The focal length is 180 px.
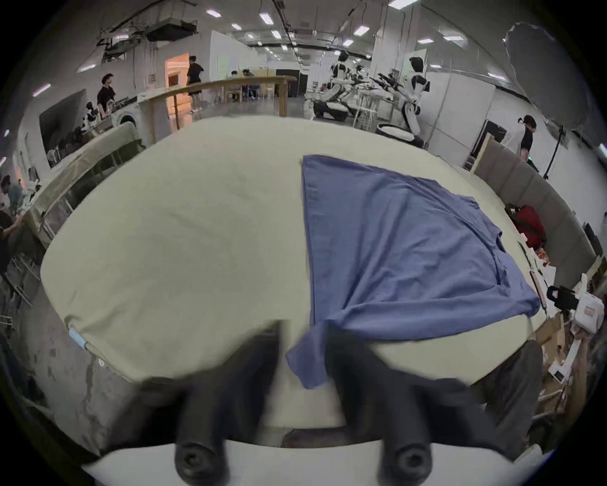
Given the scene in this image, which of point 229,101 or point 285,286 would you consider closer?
point 285,286

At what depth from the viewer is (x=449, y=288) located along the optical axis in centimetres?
20.9

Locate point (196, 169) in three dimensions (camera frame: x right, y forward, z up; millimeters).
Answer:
(-268, 376, 187)

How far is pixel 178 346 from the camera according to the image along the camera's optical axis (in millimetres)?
135

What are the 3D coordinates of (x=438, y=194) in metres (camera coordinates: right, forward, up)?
(0.386, 0.408, 0.140)

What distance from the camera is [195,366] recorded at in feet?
0.414

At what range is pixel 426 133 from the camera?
8.122 feet

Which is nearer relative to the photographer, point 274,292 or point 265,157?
point 274,292

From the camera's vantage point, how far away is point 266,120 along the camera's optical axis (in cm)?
77.9

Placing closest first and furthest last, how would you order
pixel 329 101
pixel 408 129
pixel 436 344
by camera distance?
pixel 436 344 < pixel 408 129 < pixel 329 101

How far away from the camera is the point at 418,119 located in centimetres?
262.2

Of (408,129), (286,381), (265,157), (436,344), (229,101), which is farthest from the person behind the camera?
(229,101)

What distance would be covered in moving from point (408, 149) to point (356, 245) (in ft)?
2.851

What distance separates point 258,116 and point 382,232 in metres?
0.994

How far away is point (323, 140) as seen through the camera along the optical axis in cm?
58.9

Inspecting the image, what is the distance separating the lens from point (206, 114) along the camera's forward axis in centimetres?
344.2

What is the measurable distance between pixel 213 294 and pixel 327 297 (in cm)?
12.8

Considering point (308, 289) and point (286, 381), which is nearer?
point (286, 381)

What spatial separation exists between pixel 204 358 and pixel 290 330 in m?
0.092

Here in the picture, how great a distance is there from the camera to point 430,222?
31.7 cm

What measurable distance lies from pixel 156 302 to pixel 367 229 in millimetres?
314

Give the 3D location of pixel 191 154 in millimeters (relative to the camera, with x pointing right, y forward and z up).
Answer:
(-352, 448, 280)

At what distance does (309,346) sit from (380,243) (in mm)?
179
